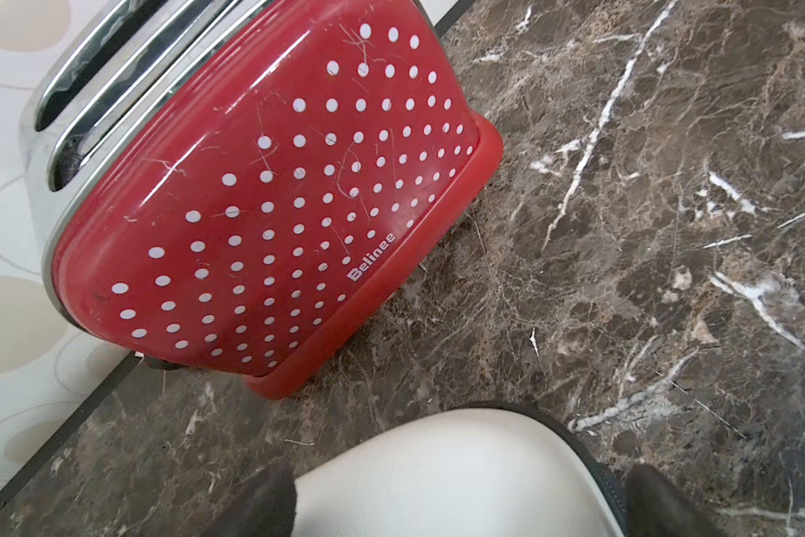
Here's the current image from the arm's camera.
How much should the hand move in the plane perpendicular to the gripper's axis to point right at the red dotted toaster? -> left: 3.8 inches and up: 1.8 inches
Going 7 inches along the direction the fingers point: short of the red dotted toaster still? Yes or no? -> no
